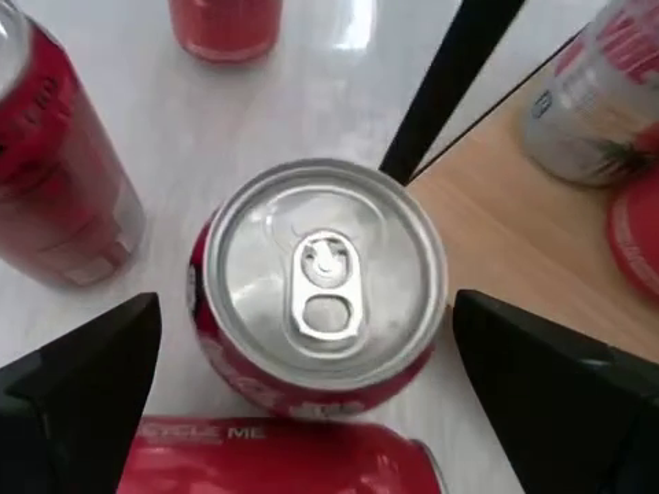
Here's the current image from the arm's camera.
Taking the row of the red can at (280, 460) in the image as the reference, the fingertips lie above it.
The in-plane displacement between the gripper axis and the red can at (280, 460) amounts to 0.2in to the left and 2.3in down.
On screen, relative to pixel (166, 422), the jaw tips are higher.
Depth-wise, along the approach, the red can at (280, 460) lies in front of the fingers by 0.5in.
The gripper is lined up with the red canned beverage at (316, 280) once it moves 0.0in to the right and 0.6in up.
